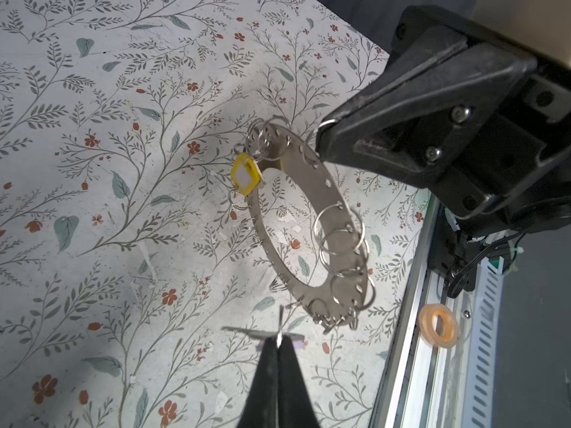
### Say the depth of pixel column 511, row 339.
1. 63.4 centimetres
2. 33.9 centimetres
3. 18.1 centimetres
2

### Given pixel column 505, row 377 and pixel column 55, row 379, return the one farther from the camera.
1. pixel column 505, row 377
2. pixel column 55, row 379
1

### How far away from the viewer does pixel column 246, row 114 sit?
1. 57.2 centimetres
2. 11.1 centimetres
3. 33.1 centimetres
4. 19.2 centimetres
3

